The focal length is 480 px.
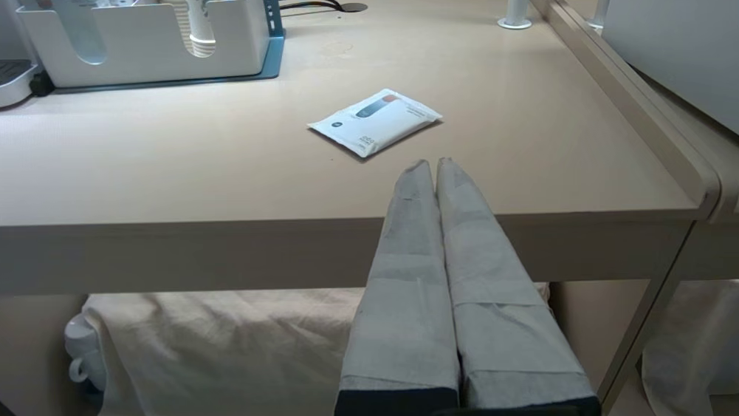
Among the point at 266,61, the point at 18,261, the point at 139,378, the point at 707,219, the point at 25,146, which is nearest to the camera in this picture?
the point at 707,219

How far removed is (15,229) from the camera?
447mm

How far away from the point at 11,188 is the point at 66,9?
25.3cm

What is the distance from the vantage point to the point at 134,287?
500mm

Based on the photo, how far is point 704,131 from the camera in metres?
0.517

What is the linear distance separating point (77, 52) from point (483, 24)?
1.979 ft

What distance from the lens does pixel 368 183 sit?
1.532 ft

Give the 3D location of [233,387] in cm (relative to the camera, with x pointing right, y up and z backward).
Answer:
(-21.7, -28.7, -78.1)

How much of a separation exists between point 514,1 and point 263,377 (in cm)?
72.3

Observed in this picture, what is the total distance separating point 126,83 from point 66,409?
0.527 meters

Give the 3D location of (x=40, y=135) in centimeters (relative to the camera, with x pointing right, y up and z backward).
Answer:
(-37.9, 8.4, -57.1)

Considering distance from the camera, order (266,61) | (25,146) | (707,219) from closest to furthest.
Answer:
(707,219), (25,146), (266,61)

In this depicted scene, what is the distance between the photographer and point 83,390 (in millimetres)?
818

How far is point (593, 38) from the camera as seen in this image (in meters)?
0.672

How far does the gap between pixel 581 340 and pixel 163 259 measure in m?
0.566

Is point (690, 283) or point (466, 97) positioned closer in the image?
point (466, 97)

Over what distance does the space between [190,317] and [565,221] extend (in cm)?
58.5

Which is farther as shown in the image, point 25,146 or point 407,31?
point 407,31

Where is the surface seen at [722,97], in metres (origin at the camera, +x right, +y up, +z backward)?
(0.379, 0.118, -0.496)

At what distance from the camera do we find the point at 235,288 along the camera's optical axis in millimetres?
501

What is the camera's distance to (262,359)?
2.487 ft

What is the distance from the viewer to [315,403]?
0.774m

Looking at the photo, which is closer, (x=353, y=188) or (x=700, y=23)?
(x=353, y=188)
